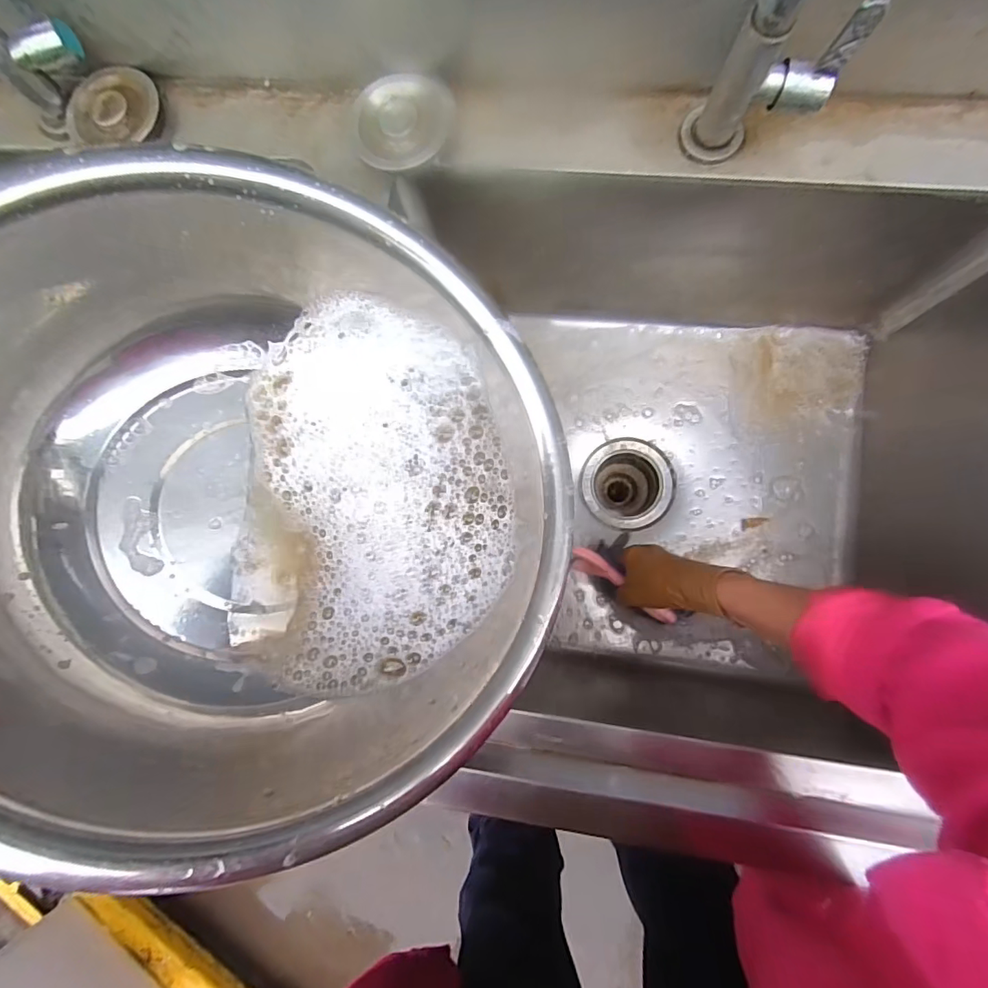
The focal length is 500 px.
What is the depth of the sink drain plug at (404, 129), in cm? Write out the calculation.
Edge pixels: (355, 122), (455, 122)
Physical size ≈ 8.3 cm
Size in the image = 455 − 355 = 100 px
Distance = focal length × physical size / size in the image = 500 × 8.3 / 100 = 41.5 cm
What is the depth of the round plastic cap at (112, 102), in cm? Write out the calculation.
Edge pixels: (66, 107), (161, 107)
Physical size ≈ 8.5 cm
Size in the image = 161 − 66 = 95 px
Distance = focal length × physical size / size in the image = 500 × 8.5 / 95 = 44.7 cm
